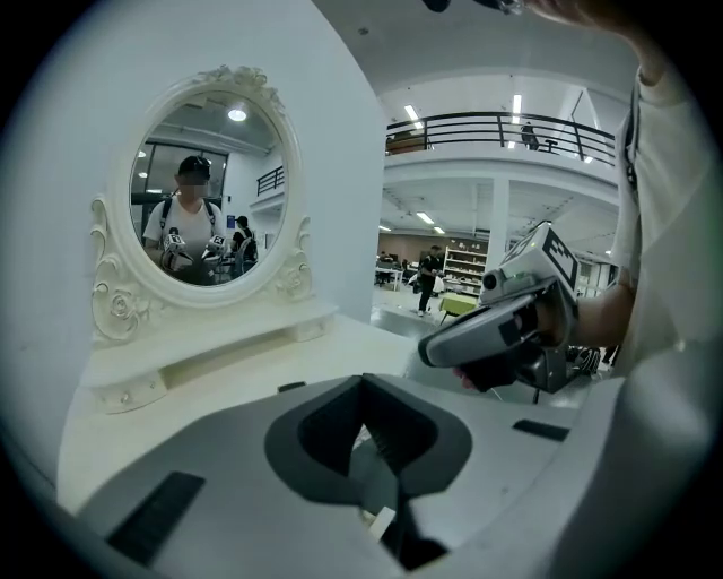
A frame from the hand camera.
Kindly provide the distance between the surface at <358, 232> and the surface at <270, 221>.
Answer: around 18.9 in
Depth reading at the surface at <452, 251>?
Answer: around 182.6 in
Which is further into the scene, the surface at <358, 232> or the surface at <220, 397>?
Answer: the surface at <358, 232>
